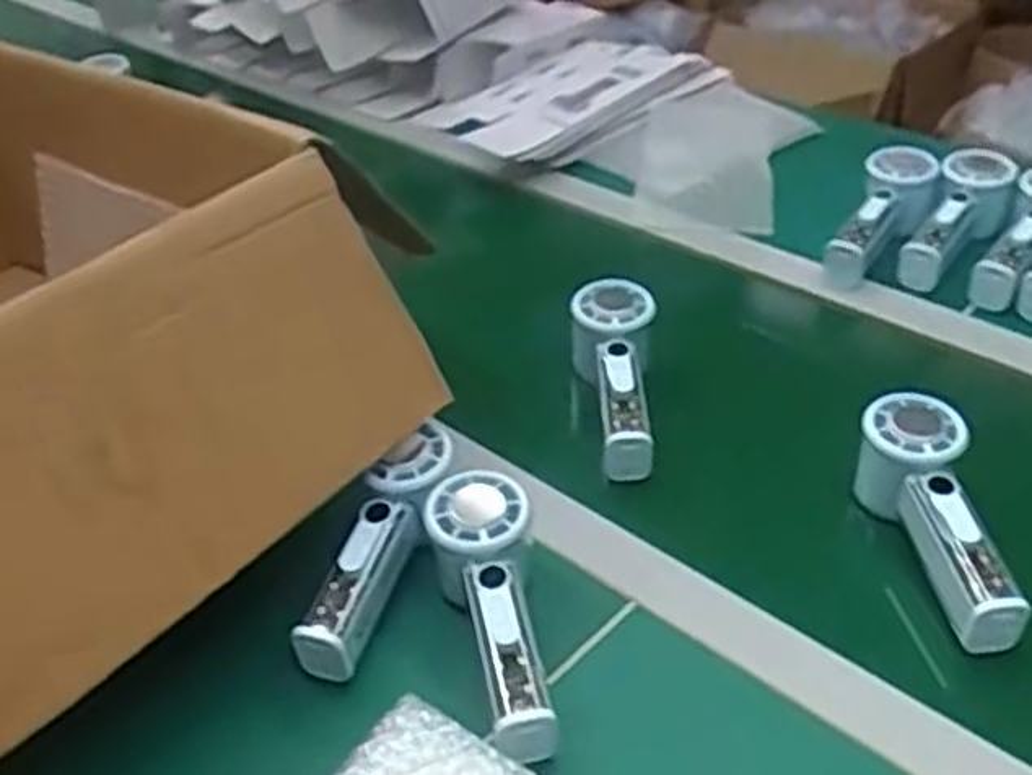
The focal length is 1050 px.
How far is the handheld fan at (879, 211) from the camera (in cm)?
85.0
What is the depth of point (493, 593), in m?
0.53
